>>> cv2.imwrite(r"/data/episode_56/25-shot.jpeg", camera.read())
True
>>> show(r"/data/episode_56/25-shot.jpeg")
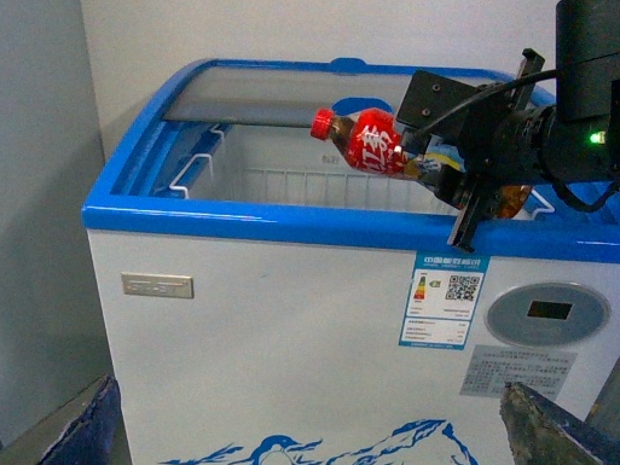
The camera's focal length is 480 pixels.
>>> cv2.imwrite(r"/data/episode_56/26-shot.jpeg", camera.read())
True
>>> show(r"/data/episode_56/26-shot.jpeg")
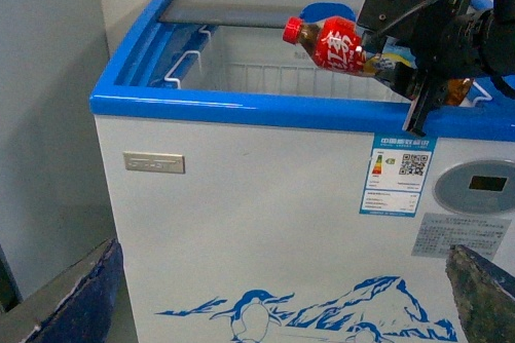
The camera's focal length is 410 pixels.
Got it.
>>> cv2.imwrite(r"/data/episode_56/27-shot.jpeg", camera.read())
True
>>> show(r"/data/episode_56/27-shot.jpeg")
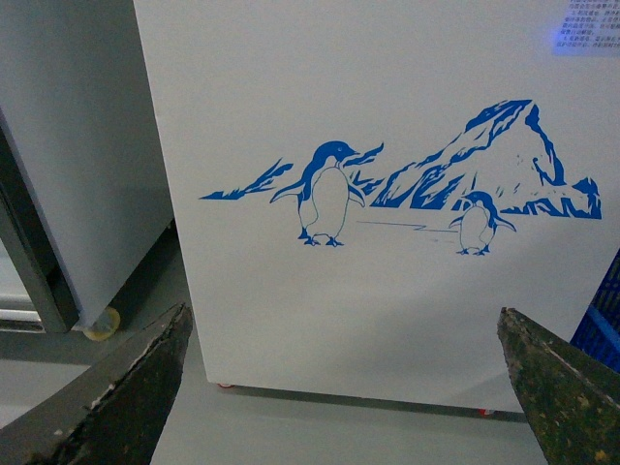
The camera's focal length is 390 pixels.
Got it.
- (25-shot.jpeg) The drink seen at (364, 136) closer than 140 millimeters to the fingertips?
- No
